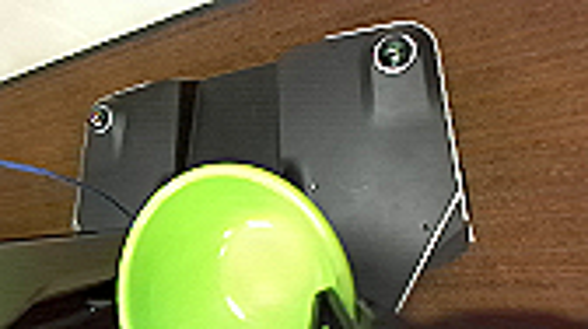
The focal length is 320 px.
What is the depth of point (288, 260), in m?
0.18
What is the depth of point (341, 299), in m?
0.13
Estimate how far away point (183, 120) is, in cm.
56.1
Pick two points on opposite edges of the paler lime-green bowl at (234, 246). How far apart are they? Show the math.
Physical size ≈ 11.0 cm
Edge pixels: (124, 246), (337, 246)
Size in the image = 337 - 124 = 213 px
